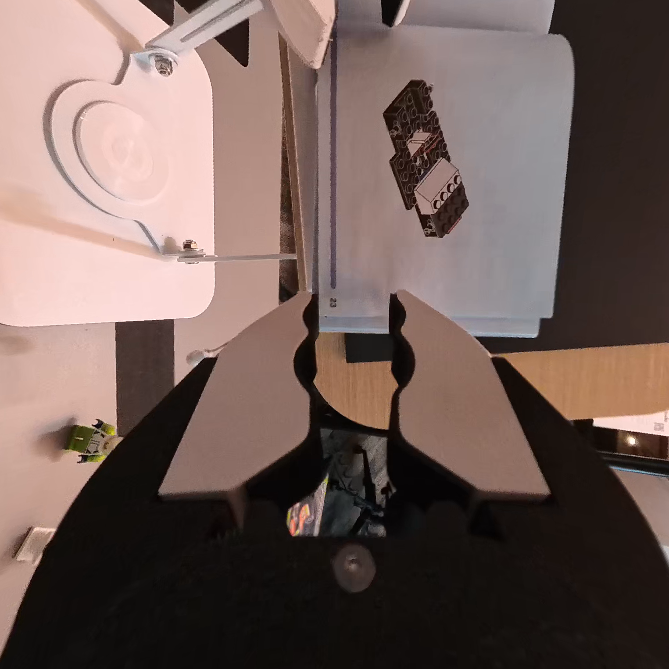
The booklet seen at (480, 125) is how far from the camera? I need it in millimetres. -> ~140 millimetres.
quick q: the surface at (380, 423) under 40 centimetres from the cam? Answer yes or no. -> Yes.
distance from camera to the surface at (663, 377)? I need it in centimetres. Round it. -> ~19 centimetres.
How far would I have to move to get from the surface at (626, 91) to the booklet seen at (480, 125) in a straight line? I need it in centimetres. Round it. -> ~8 centimetres.
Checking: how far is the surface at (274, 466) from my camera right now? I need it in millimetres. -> ~69 millimetres.
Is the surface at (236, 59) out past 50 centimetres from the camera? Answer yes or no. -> No.
